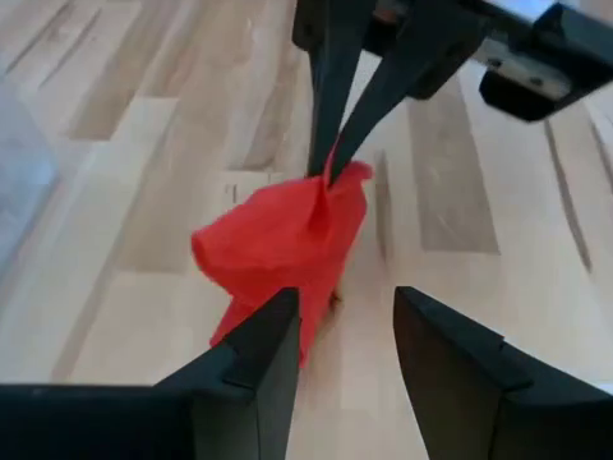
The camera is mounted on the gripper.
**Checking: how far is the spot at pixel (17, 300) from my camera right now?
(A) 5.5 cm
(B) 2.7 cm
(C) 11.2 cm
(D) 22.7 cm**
(D) 22.7 cm

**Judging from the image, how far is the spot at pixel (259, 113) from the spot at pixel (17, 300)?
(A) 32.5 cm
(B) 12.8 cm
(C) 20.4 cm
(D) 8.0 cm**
(C) 20.4 cm

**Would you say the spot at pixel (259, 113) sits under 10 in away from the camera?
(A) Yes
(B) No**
(B) No

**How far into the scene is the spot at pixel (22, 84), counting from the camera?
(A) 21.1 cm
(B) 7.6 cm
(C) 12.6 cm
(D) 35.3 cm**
(D) 35.3 cm

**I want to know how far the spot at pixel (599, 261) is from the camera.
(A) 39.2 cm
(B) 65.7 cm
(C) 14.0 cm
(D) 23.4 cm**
(D) 23.4 cm

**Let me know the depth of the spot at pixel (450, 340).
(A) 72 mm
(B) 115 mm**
(A) 72 mm

